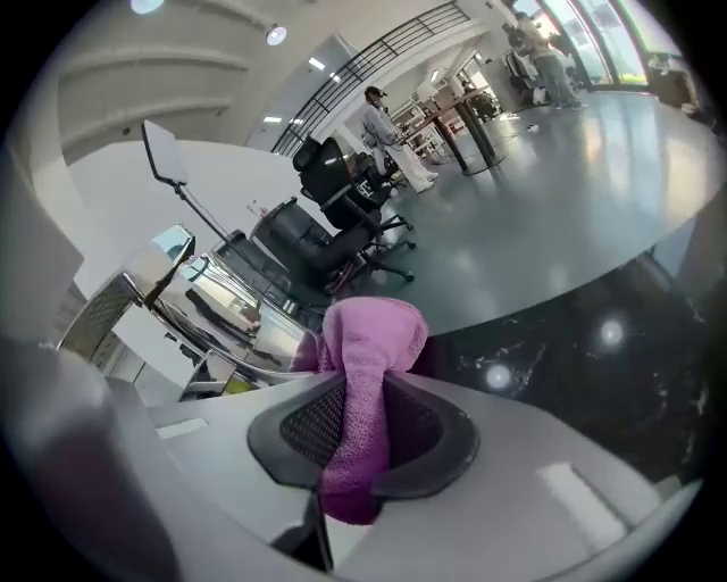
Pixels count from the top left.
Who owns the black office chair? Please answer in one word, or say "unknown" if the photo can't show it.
Unknown

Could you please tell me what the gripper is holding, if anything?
The gripper is holding a pinkish-purple cloth between its jaws.

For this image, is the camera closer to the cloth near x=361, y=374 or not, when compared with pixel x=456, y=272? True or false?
true

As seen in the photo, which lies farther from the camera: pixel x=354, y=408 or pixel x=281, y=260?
pixel x=281, y=260

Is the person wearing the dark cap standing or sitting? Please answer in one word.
Standing

